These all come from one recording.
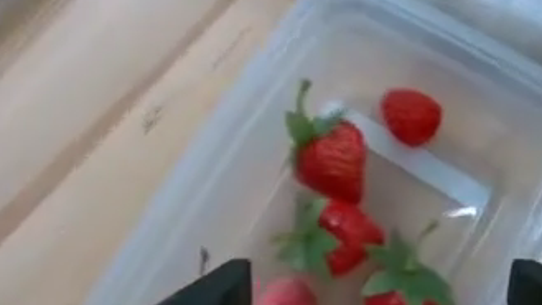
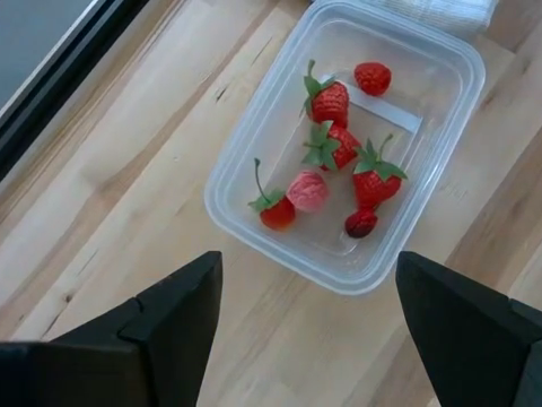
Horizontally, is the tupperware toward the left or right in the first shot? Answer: Right.
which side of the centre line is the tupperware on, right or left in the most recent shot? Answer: Right.
